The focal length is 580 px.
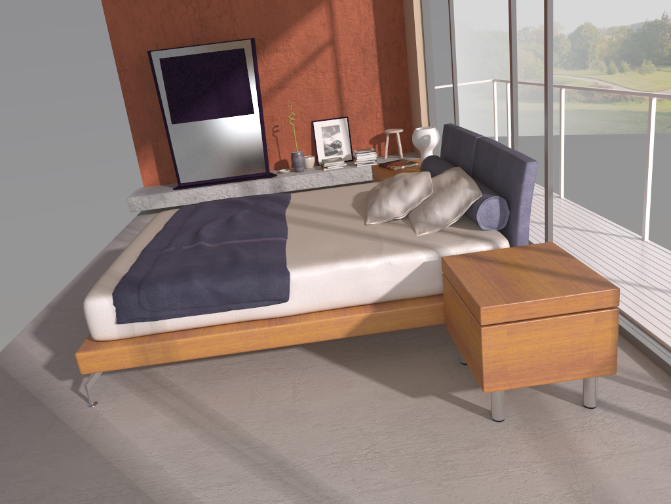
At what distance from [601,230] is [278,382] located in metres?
2.82

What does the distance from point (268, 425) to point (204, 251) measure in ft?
3.59

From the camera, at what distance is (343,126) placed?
23.9 feet

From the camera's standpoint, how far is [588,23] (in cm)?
2049

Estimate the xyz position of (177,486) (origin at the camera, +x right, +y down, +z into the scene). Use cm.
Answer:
(-64, 94, 234)

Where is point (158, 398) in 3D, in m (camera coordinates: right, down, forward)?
(-0.92, 0.75, 3.01)

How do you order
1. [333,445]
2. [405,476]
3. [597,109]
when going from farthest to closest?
1. [597,109]
2. [333,445]
3. [405,476]

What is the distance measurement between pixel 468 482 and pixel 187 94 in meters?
5.67

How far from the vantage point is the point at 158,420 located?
110 inches

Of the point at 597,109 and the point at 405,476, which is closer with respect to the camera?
the point at 405,476

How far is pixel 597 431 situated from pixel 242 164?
5344 mm

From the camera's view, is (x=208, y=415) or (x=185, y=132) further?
(x=185, y=132)

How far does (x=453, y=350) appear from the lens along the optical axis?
10.2 feet

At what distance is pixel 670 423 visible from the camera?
7.71 ft

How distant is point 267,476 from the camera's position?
2333mm

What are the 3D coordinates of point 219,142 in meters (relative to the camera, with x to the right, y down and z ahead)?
(-1.37, -1.28, 6.83)

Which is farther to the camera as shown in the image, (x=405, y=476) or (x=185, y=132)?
(x=185, y=132)

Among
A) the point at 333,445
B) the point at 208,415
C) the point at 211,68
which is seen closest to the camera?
the point at 333,445

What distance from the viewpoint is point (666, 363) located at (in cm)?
267

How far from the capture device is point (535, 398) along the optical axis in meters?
2.62

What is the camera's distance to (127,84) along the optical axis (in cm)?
699

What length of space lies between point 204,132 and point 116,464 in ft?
16.0

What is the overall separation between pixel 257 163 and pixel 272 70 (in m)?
1.17
